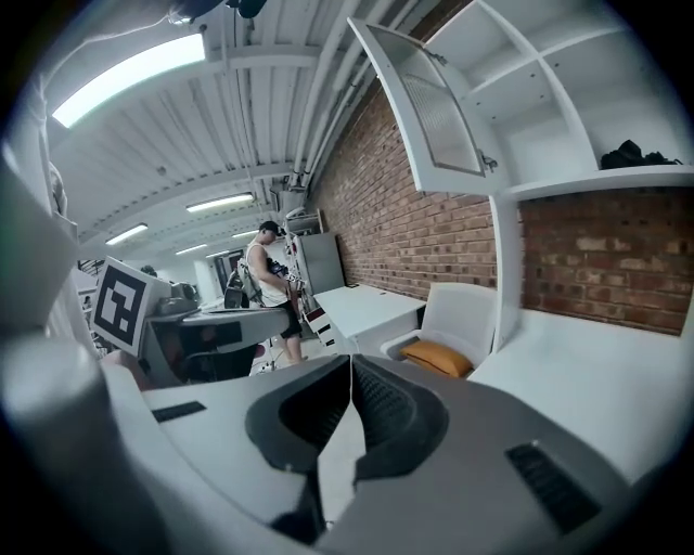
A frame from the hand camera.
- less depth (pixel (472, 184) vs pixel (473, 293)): pixel (472, 184)
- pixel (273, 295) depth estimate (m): 1.40
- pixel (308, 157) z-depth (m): 1.89
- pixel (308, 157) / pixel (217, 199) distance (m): 1.75
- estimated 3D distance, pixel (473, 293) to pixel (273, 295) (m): 1.49
